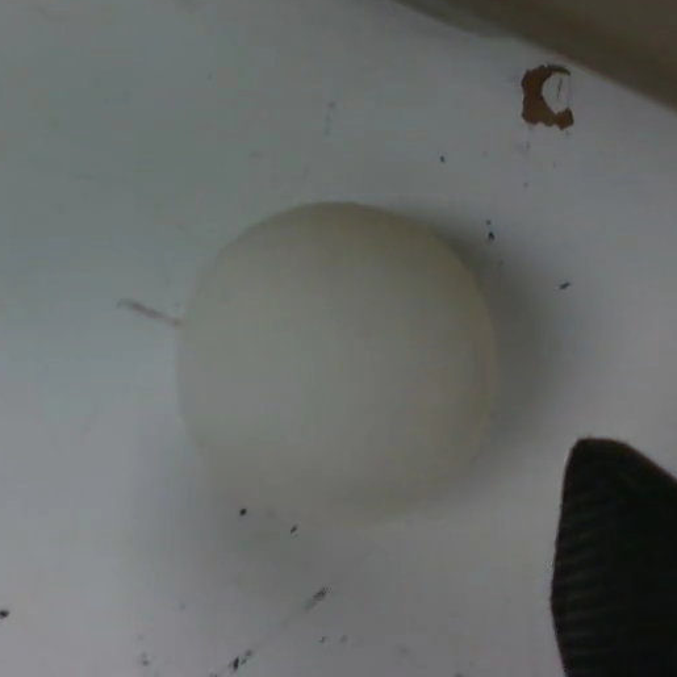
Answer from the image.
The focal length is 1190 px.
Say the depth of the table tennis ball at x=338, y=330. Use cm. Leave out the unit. 17.3
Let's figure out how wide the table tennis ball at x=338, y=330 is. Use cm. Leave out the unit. 4.6
